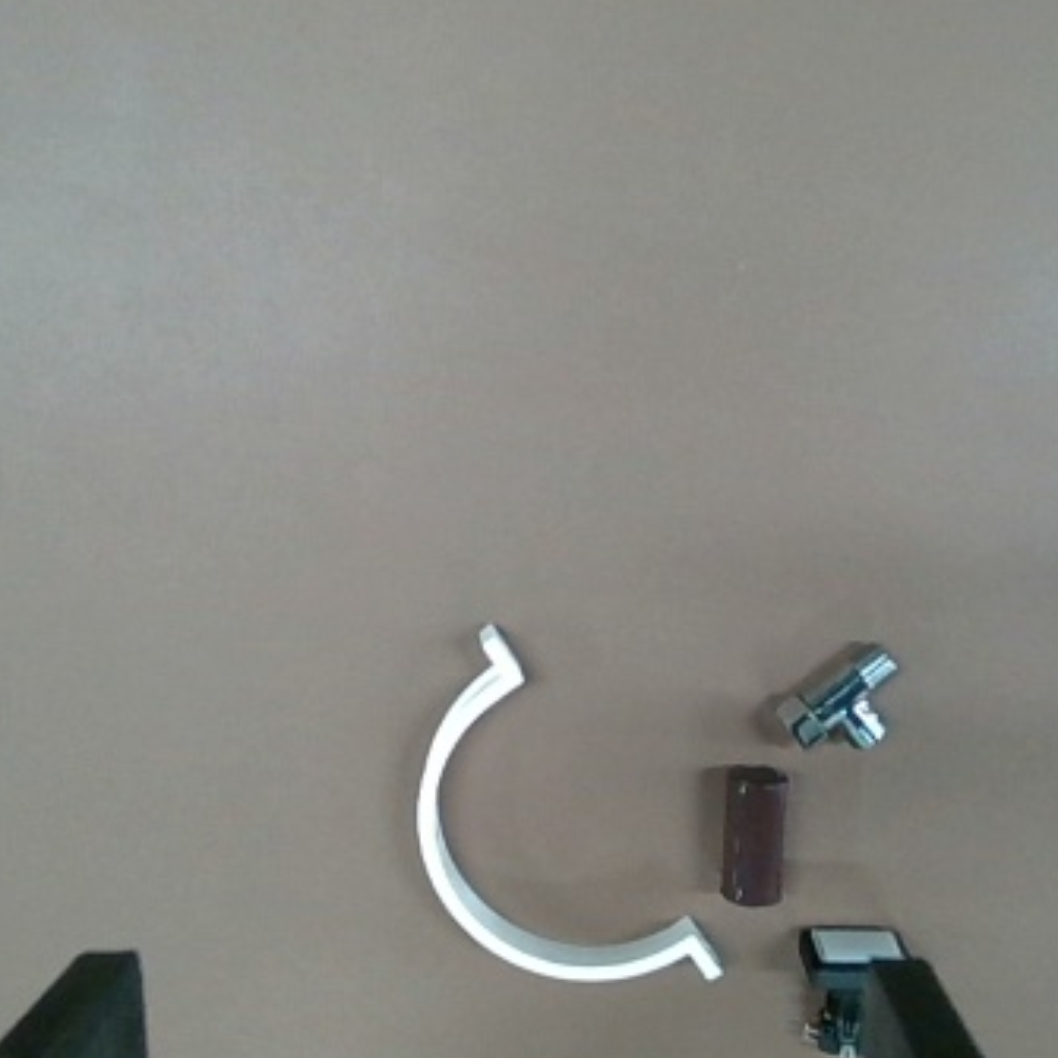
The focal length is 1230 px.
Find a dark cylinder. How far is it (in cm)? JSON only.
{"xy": [756, 787], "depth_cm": 57.1}
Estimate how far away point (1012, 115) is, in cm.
55.3
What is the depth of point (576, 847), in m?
0.59
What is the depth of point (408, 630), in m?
0.57
